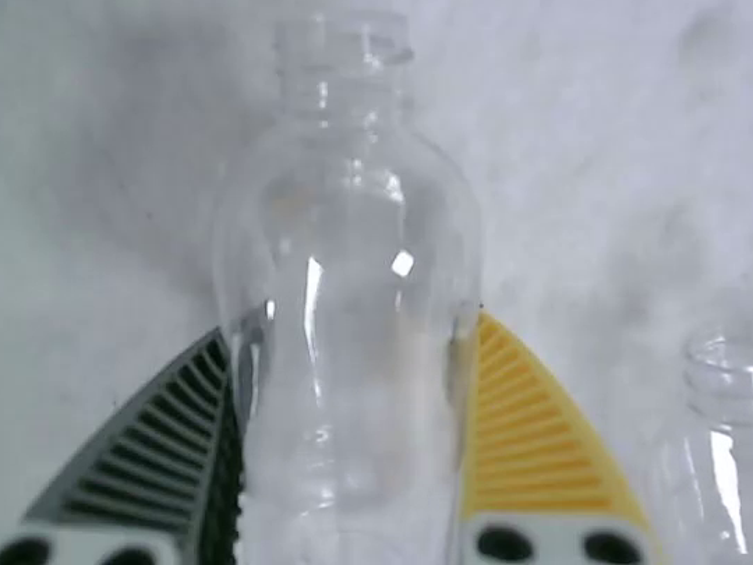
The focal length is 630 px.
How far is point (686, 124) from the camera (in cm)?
13.4
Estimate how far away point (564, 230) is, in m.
0.136
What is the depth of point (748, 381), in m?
0.147
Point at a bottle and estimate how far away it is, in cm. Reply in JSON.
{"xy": [346, 258], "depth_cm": 13.3}
